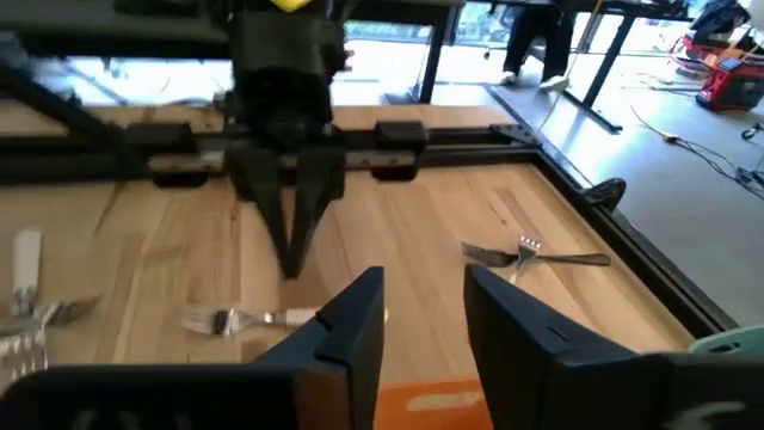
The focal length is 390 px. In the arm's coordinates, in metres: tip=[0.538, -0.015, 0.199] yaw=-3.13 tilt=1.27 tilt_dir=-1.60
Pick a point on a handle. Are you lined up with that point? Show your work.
Handle: pixel (28, 240)
Going straight down, the gripper lands: below the image
Error right in the image ≈ -0.309 m
Error up in the image ≈ 0.177 m
Image right, in the arm's axes = (cos(yaw), sin(yaw)) = (cos(-3.13), sin(-3.13)) = (-1.000, -0.012)
Image up, in the arm's axes = (-sin(yaw), cos(yaw)) = (0.012, -1.000)
Move = error right × image right + error up × image up = -0.309 × (-1.000, -0.012) + 0.177 × (0.012, -1.000) = (0.311, -0.173) m
Target = tip + move = (0.538, -0.015) + (0.311, -0.173) = (0.849, -0.188) m
Distance to move = √(0.311² + (-0.173)²) = 0.356 m
Lined up (within 0.02 m)? 0.356 ≥ 0.02, so no
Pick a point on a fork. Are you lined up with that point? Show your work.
Fork: pixel (529, 246)
Going straight down, the gripper lands: below the image
Error right in the image ≈ 0.170 m
Error up in the image ≈ 0.246 m
Image right, in the arm's axes = (cos(yaw), sin(yaw)) = (cos(-3.13), sin(-3.13)) = (-1.000, -0.012)
Image up, in the arm's axes = (-sin(yaw), cos(yaw)) = (0.012, -1.000)
Move = error right × image right + error up × image up = 0.170 × (-1.000, -0.012) + 0.246 × (0.012, -1.000) = (-0.167, -0.248) m
Target = tip + move = (0.538, -0.015) + (-0.167, -0.248) = (0.371, -0.263) m
Distance to move = √((-0.167)² + (-0.248)²) = 0.299 m
Lined up (within 0.02 m)? 0.299 ≥ 0.02, so no
